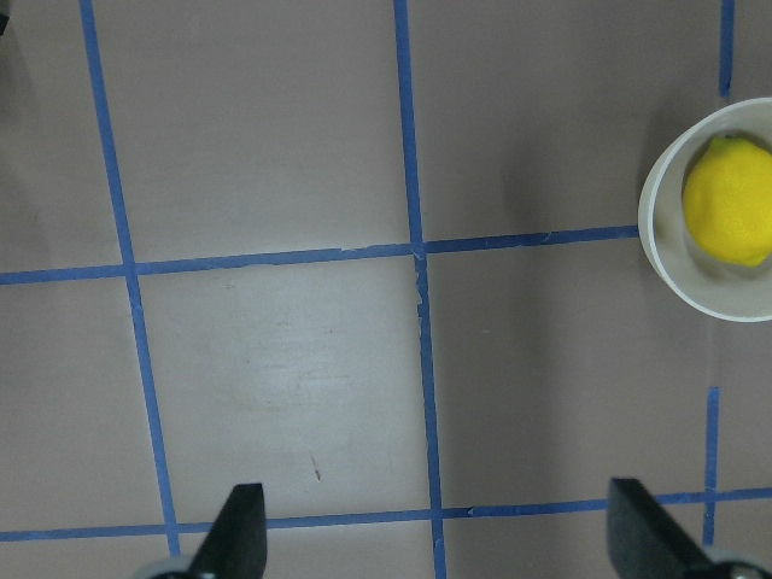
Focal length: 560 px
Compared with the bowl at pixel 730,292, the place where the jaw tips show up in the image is lower.
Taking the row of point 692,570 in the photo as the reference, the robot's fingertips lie above it.
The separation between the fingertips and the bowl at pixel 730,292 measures 37 centimeters.
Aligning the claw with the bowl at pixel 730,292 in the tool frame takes 25 centimeters to the right and 3 centimeters up.
